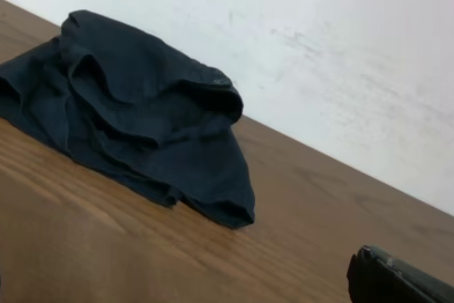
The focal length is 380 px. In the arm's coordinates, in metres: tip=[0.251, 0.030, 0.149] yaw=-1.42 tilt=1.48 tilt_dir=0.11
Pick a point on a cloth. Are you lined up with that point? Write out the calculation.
Cloth: pixel (121, 103)
Going straight down, the gripper lands: below the image
Offset right in the image ≈ -0.010 m
Offset up in the image ≈ 0.297 m
Image right, in the arm's axes = (cos(yaw), sin(yaw)) = (cos(-1.42), sin(-1.42)) = (0.150, -0.989)
Image up, in the arm's axes = (-sin(yaw), cos(yaw)) = (0.989, 0.150)
Move = offset right · image right + offset up · image up = -0.010 · (0.150, -0.989) + 0.297 · (0.989, 0.150) = (0.292, 0.054) m
New position = tip + move = (0.251, 0.030) + (0.292, 0.054) = (0.543, 0.084) m
Distance to move = √(0.292² + 0.054²) = 0.297 m
Lined up (within 0.02 m)? 0.297 ≥ 0.02, so no
